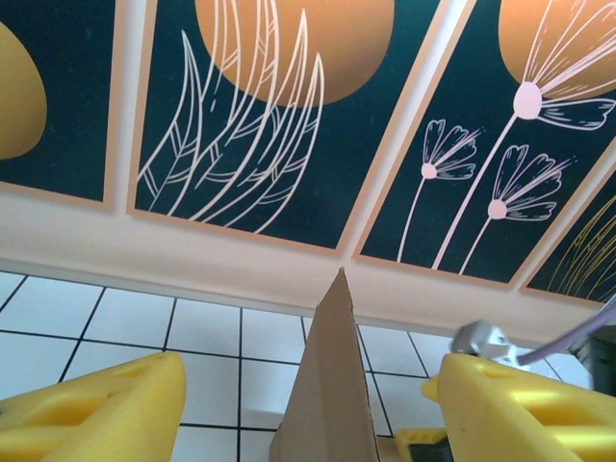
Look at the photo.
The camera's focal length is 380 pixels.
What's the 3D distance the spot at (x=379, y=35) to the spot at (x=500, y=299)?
about 0.539 m

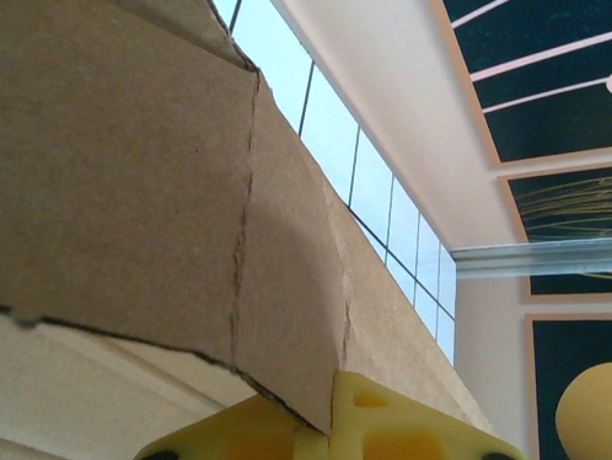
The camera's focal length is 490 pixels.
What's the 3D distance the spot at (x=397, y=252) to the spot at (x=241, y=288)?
about 0.519 m

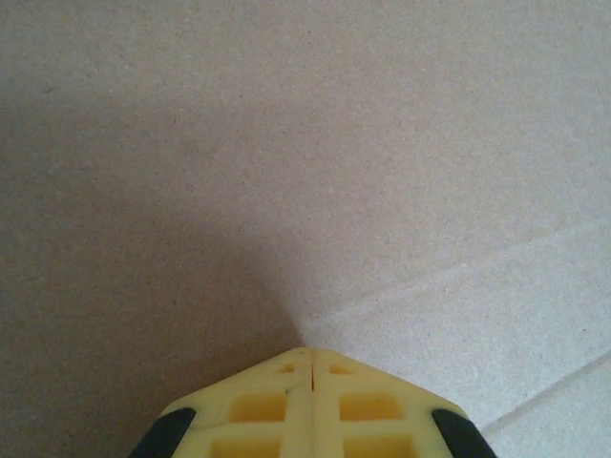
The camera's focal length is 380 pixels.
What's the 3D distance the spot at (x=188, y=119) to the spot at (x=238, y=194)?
about 0.022 m

